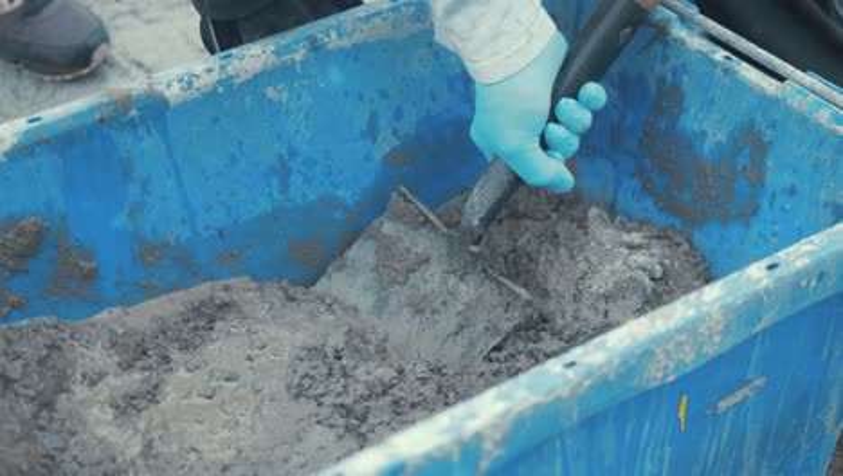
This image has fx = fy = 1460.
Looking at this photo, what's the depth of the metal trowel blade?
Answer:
1.50 m
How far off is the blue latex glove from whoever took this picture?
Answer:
1.43 m
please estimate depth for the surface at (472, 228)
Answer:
1.49 m
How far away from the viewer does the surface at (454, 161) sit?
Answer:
1.63 m
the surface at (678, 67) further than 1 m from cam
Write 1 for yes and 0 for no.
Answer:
1
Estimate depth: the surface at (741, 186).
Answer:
1.46 m
